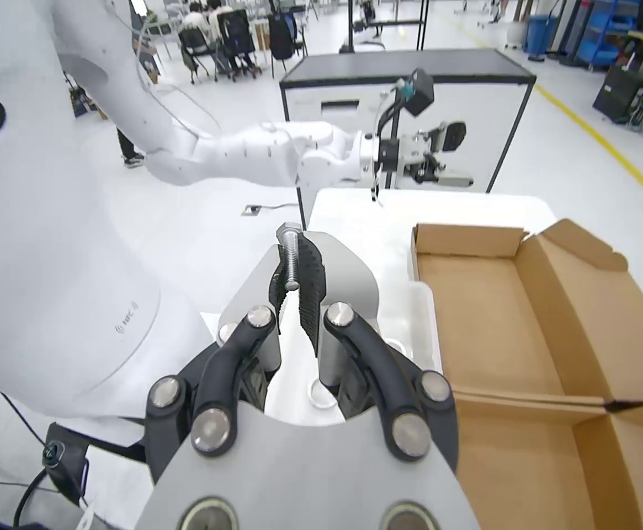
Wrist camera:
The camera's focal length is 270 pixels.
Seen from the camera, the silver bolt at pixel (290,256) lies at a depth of 13 cm.
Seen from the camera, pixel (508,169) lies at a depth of 194 cm.
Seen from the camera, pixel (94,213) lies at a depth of 29 cm.
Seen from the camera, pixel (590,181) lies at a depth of 176 cm.
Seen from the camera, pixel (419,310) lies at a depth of 44 cm.
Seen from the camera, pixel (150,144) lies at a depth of 43 cm.
